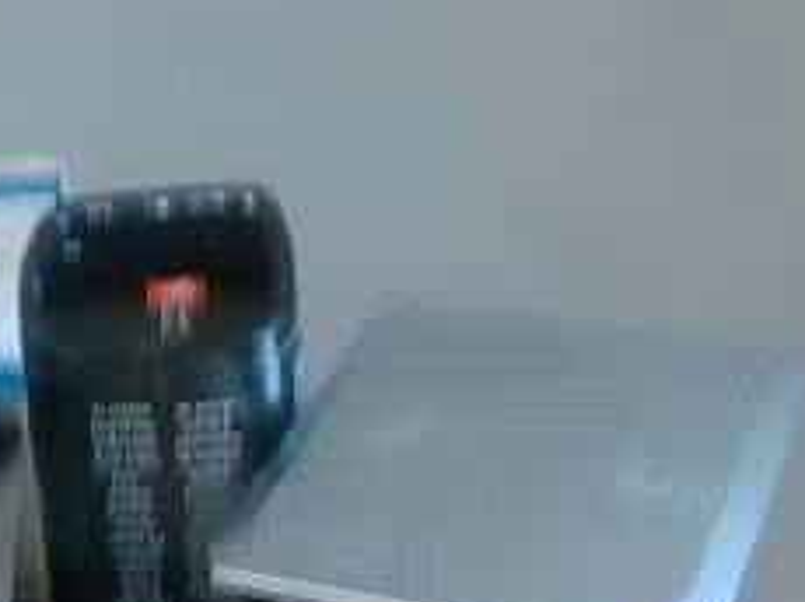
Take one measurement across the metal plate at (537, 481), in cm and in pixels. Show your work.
Real size: about 14.0 cm
Edge pixels: (292, 440), (762, 514)
Size in the image = sqrt((762 - 292)^2 + (514 - 440)^2) = 476 px
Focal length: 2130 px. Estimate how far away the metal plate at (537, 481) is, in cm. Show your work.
Distance = focal length * real size / size in the image = 2130 * 14.0 / 476 = 62.6 cm
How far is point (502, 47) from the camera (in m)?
1.11
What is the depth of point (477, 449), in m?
0.64
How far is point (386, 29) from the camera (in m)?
1.10
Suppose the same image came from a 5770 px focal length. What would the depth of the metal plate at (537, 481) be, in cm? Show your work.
Distance = focal length * real size / size in the image = 5770 * 14.0 / 476 = 169.7 cm
